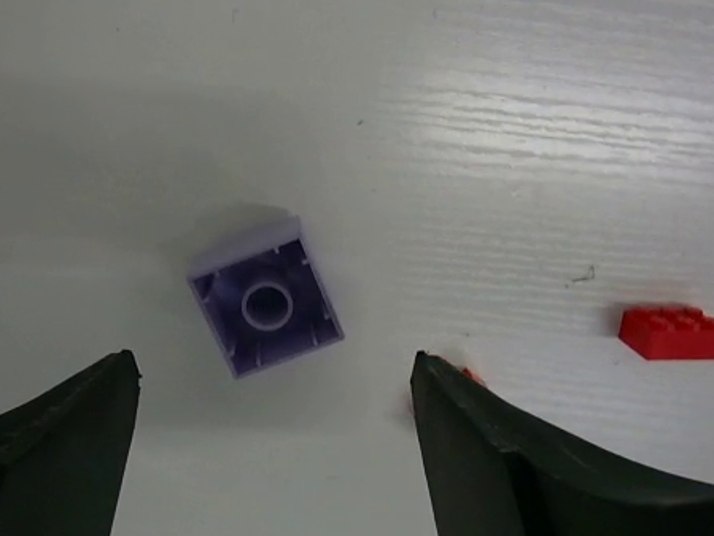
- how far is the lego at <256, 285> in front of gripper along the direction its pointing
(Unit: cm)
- 2.0 cm
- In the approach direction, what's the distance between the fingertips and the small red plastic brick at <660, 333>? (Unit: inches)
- 0.8 in
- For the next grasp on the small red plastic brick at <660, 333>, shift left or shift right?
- Right
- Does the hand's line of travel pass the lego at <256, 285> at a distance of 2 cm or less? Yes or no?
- Yes
